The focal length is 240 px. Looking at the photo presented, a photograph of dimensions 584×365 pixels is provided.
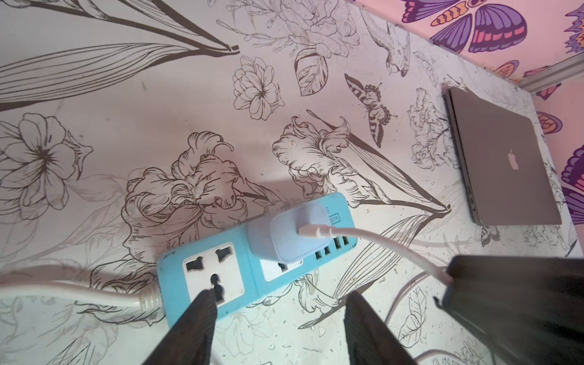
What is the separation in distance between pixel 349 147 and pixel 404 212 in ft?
0.342

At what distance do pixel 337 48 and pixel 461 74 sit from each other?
31.3cm

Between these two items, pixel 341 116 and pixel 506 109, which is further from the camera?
pixel 506 109

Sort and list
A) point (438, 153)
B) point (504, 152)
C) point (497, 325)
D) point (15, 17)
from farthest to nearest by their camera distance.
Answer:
point (504, 152) > point (438, 153) > point (15, 17) > point (497, 325)

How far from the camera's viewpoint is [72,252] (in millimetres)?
149

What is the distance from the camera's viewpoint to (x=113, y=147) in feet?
0.556

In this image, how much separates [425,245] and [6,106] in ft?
1.333

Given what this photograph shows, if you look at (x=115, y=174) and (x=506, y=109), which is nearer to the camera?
(x=115, y=174)

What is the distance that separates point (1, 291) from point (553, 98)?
100.3 centimetres

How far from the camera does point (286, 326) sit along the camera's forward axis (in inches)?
8.23

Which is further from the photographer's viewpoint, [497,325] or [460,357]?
[460,357]

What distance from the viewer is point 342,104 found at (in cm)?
29.5

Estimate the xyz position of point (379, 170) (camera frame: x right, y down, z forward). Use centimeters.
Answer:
(10.6, -1.5, 30.2)

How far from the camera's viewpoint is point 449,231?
34.6 centimetres

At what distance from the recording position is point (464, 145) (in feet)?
1.281

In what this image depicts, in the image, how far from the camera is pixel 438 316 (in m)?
0.301

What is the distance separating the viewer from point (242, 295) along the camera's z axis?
16.6cm

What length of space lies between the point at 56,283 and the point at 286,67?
0.828 feet

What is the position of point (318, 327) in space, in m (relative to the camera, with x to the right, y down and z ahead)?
(0.022, 0.119, 0.223)

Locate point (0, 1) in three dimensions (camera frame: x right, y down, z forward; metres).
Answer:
(-0.201, -0.117, 0.150)

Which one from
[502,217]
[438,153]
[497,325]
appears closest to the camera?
[497,325]

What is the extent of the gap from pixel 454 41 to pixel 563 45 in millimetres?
265

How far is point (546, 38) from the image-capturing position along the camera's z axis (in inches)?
20.21
